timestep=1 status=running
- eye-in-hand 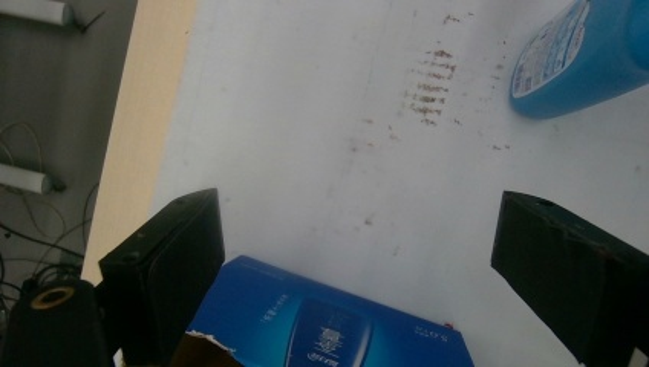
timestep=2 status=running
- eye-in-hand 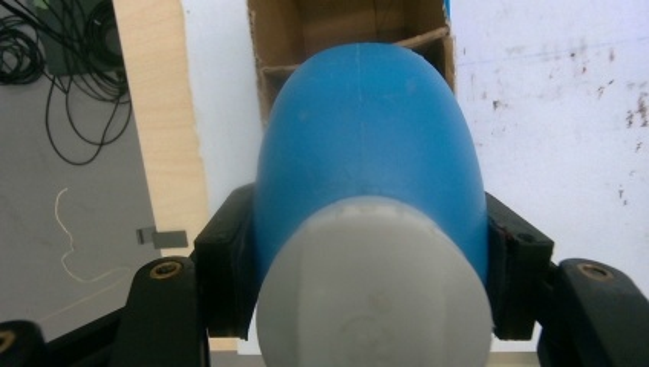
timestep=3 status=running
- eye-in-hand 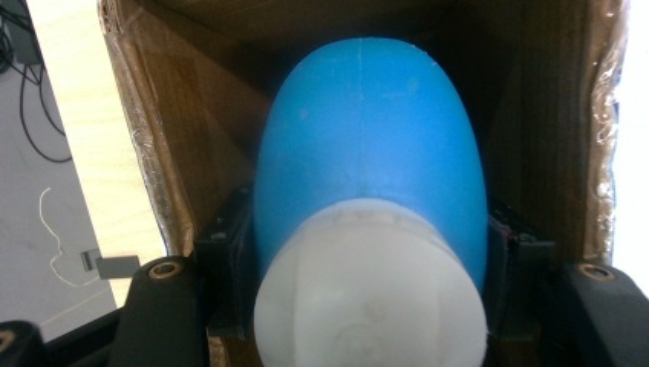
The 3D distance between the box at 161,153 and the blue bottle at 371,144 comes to 5.0 cm.
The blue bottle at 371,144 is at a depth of 6.7 cm.
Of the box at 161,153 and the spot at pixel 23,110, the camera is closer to the box at 161,153.
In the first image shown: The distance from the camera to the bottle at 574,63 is 20.7 cm.
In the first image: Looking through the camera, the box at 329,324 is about 27.5 cm away.
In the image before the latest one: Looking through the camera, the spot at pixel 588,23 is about 28.8 cm away.
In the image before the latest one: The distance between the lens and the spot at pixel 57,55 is 104.4 cm.
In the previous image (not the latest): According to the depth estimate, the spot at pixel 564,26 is 29.1 cm from the camera.
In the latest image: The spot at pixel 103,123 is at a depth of 27.5 cm.
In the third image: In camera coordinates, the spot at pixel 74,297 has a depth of 119.8 cm.
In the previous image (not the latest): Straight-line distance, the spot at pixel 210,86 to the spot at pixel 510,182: 31.7 cm.
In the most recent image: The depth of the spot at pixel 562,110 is 7.2 cm.
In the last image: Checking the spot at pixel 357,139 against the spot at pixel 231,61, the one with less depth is the spot at pixel 357,139.
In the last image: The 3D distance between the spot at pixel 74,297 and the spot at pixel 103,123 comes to 126.3 cm.
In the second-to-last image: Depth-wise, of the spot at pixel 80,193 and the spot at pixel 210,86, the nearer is the spot at pixel 210,86.
